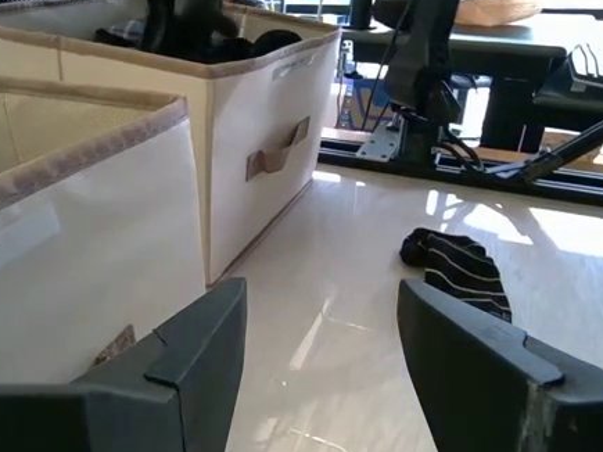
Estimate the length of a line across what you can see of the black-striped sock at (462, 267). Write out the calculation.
Physical size ≈ 10.3 cm
Endpoints: (405, 240), (503, 287)
Size in pixels = √((503 - 405)² + (287 - 240)²) = 109 px
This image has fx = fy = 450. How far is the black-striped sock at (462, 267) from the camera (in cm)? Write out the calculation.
Depth = focal length · physical size / size in pixels = 450 · 10.3 / 109 = 42.5 cm
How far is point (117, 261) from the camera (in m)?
0.208
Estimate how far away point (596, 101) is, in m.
0.740
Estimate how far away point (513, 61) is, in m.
0.834
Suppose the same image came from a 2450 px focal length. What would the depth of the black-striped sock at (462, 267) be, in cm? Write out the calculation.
Depth = focal length · physical size / size in pixels = 2450 · 10.3 / 109 = 231.5 cm
